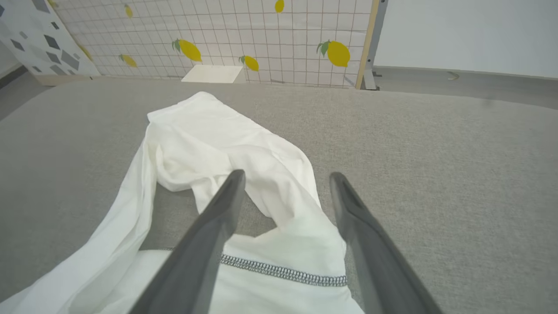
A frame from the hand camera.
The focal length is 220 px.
[request] how far between the surface at 255,45 and the surface at 88,99
[reply] 0.576 m
[request] What is the distance between the camera and the shirt seen at 209,134?
[reply] 0.280 m
[request] the depth at the surface at 109,31?
[reply] 0.869 m
